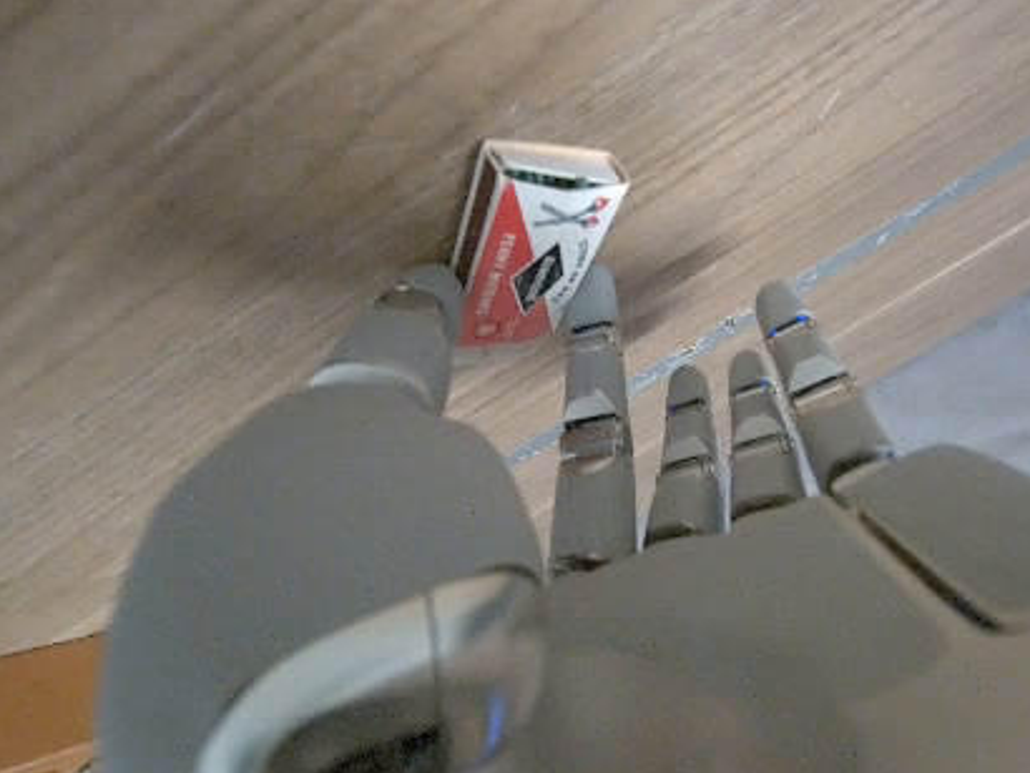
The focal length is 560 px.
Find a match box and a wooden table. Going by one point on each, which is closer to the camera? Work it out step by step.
Match box: at (541, 244), depth ≈ 14.0 cm
Wooden table: at (96, 164), depth ≈ 9.6 cm
Comparison: 9.6 < 14.0
Closer to the camera: wooden table
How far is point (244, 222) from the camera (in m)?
0.115
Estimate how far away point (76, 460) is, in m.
0.145
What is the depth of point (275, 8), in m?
0.090
